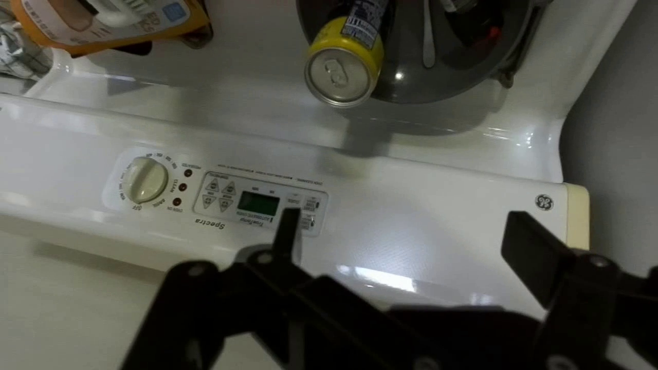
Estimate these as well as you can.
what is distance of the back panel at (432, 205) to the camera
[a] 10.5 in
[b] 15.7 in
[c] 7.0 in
b
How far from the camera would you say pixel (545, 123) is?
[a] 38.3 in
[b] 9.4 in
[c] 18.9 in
c
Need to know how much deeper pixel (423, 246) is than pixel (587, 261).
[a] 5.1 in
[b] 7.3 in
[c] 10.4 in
c
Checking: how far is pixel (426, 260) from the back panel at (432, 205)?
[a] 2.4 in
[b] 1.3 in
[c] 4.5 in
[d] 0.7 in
a
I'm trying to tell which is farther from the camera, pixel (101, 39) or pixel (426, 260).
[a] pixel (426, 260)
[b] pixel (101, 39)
b
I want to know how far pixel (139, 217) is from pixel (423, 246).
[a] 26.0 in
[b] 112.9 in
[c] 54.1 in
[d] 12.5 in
d
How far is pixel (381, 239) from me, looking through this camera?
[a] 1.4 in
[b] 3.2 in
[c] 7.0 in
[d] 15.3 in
d
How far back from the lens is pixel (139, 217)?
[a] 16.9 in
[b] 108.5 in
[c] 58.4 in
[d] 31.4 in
a
